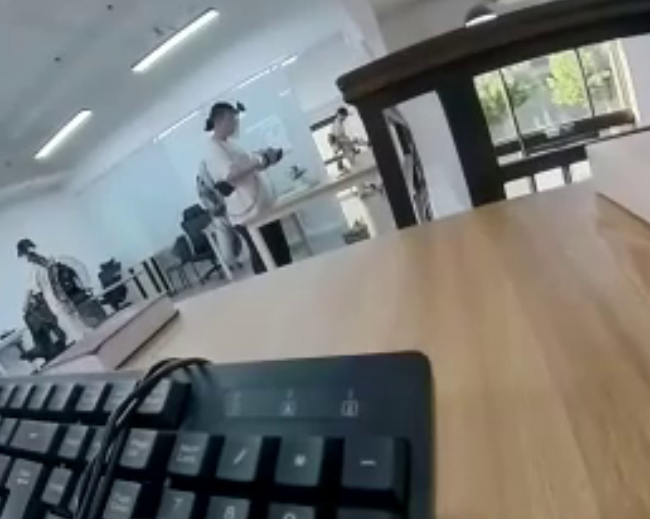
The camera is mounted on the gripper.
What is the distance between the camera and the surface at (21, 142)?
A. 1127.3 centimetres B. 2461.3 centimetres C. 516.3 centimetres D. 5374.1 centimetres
C
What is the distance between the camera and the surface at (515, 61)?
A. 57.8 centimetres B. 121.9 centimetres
A
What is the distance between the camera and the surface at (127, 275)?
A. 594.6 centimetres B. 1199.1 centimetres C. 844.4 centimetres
A
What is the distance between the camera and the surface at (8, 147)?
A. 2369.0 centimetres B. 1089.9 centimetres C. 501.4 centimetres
C
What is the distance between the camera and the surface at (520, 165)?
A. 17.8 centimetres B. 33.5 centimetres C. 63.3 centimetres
C
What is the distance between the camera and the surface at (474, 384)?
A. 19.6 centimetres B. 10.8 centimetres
A
